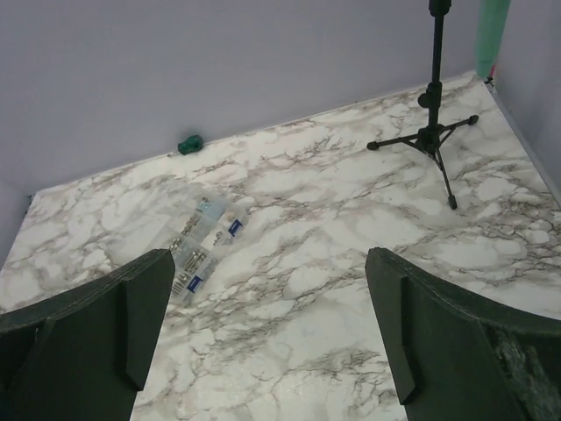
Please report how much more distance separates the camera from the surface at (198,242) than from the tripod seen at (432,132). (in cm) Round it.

11 centimetres.

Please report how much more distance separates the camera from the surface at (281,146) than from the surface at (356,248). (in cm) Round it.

18 centimetres.

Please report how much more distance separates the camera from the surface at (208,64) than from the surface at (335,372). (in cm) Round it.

19 centimetres.

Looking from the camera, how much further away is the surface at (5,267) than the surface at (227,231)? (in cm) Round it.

14 centimetres.

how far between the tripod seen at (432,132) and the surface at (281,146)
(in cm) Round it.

31 centimetres.

